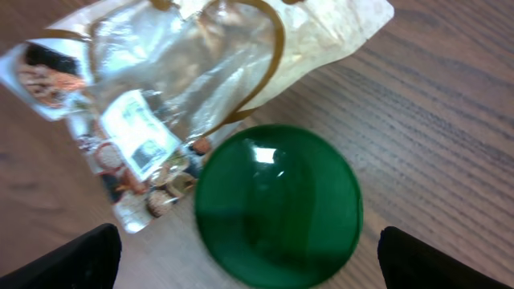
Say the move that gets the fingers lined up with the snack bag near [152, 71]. Just 6.9 cm to the left and 4.3 cm up.
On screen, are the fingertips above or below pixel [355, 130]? In the image, the fingertips are below pixel [355, 130].
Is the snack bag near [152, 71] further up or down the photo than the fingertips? The snack bag near [152, 71] is further up in the photo.
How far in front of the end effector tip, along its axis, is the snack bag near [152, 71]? Roughly 10.6 cm.
